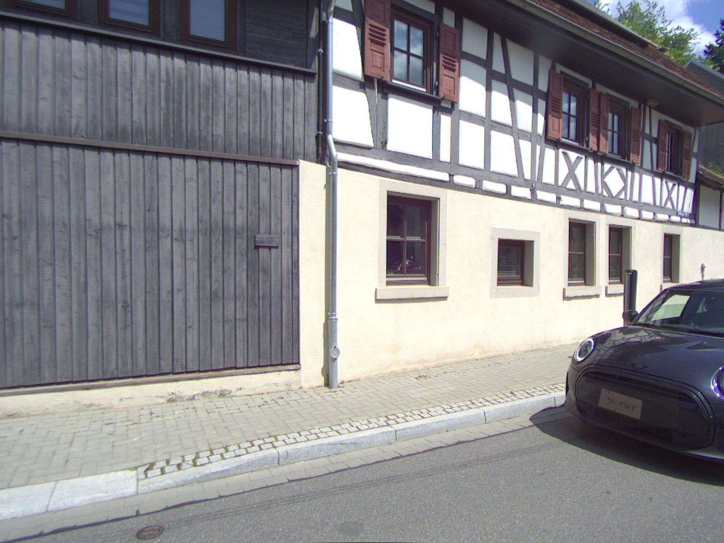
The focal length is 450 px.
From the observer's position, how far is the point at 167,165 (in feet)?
15.1

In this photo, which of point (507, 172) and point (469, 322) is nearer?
point (469, 322)

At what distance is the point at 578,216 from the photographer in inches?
333

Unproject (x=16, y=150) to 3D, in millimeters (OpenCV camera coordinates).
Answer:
(-3111, -1054, 4095)

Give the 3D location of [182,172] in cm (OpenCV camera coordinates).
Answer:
(-186, -99, 467)

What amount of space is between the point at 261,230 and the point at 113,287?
61.4 inches

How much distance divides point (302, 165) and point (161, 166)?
4.81 feet

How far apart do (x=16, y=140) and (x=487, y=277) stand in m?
5.96

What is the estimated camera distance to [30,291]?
4226 mm

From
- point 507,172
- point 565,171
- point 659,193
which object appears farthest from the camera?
point 659,193

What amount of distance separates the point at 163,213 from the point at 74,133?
106cm

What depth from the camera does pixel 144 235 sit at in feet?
15.0

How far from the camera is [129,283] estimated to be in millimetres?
4451

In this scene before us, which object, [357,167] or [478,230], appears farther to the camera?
[478,230]

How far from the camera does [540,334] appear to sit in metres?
7.66

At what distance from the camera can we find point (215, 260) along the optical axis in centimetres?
478

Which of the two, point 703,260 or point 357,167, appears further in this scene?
point 703,260

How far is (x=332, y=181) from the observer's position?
5.31 metres

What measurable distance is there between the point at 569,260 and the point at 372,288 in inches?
210

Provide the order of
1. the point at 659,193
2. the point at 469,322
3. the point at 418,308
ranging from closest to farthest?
the point at 418,308 → the point at 469,322 → the point at 659,193

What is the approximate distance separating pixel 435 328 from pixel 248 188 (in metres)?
3.18

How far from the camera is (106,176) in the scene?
14.5 feet

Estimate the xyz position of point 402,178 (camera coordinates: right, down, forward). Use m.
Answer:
(0.56, -1.25, 6.24)
